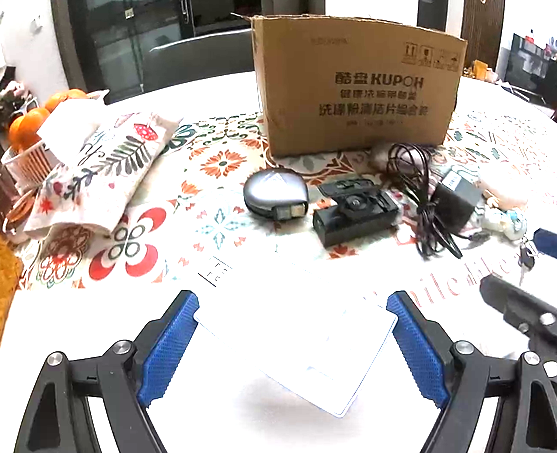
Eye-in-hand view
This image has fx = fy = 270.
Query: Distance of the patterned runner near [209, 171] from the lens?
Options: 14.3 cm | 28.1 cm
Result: 28.1 cm
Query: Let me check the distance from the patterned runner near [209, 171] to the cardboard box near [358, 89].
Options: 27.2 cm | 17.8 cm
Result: 17.8 cm
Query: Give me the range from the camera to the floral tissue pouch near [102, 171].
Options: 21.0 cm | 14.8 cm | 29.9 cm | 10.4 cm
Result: 21.0 cm
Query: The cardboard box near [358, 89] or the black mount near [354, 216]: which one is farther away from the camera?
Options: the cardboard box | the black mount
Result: the cardboard box
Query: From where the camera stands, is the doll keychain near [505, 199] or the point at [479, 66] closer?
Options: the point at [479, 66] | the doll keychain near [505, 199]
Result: the doll keychain near [505, 199]
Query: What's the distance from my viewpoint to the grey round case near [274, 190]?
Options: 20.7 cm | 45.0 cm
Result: 20.7 cm
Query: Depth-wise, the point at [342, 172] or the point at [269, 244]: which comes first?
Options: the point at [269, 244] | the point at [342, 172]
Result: the point at [269, 244]
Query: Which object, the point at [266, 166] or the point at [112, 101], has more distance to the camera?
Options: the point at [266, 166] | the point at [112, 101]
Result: the point at [112, 101]
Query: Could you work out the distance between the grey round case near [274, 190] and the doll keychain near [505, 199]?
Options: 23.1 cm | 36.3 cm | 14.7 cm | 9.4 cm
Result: 23.1 cm
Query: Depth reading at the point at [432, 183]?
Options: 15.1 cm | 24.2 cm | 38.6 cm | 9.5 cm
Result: 24.2 cm
